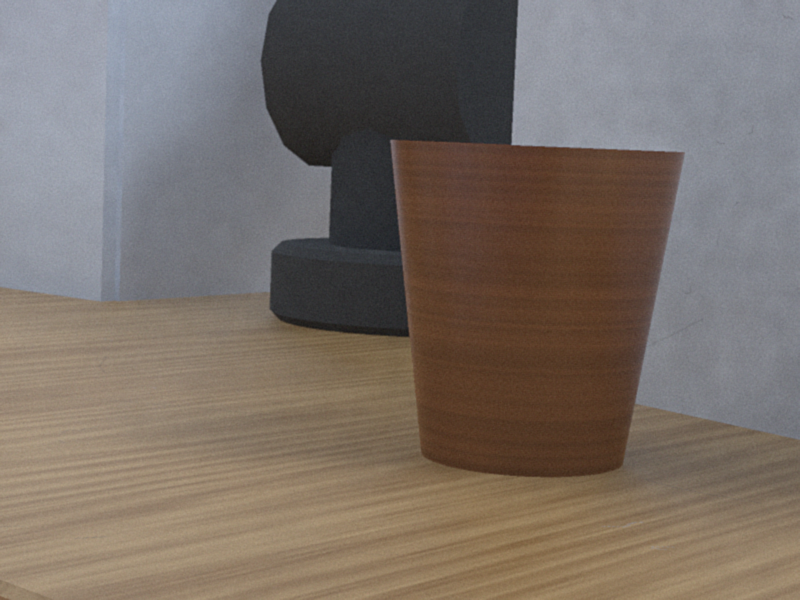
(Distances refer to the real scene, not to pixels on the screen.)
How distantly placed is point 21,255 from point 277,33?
0.195 metres

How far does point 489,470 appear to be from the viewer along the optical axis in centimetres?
41.4

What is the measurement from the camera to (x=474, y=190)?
1.313ft

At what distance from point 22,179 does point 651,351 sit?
0.408 metres

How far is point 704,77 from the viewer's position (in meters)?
0.512

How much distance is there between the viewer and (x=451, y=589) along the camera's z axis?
1.003ft

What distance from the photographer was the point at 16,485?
37.9cm

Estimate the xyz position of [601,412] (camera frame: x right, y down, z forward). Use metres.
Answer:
(0.051, 0.029, 0.415)

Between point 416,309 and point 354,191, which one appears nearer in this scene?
point 416,309

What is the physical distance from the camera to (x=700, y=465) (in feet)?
1.435

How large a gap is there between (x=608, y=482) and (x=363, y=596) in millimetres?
127

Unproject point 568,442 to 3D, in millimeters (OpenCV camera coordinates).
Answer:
(43, 36, 412)

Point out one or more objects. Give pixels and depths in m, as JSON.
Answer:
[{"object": "cup", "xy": [530, 298], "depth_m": 0.402}]

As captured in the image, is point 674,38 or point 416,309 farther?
point 674,38

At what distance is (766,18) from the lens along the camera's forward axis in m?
0.491

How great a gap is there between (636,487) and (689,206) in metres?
0.140

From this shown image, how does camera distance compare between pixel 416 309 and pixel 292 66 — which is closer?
pixel 416 309

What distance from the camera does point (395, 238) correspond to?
0.717 metres
